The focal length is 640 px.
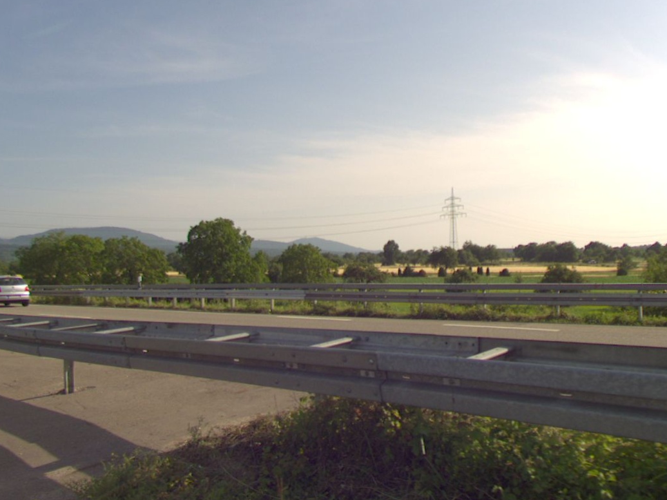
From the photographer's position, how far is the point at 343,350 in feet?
35.0

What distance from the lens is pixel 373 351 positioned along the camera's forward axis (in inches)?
406

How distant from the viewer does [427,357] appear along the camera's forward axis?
940cm

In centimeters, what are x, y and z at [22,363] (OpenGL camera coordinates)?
(-485, -174, -1033)

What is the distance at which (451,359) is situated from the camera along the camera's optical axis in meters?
9.20

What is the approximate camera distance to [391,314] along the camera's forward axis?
21656 mm

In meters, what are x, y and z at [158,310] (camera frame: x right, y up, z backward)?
(-7.44, -2.53, -27.92)

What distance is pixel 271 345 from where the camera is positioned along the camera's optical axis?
11.6 meters

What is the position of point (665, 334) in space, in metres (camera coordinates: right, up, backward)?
(6.90, -1.69, -12.93)

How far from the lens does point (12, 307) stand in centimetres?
2865

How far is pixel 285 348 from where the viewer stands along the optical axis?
11065 mm

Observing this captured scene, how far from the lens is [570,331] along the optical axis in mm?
13903
